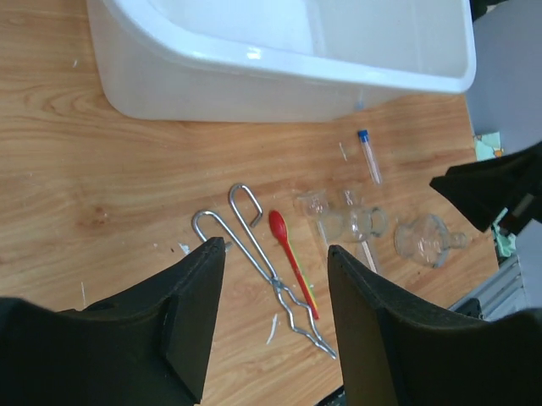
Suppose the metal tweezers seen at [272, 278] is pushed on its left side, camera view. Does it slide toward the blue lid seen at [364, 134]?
Yes.

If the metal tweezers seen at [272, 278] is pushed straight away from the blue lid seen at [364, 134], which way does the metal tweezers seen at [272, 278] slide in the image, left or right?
Left.

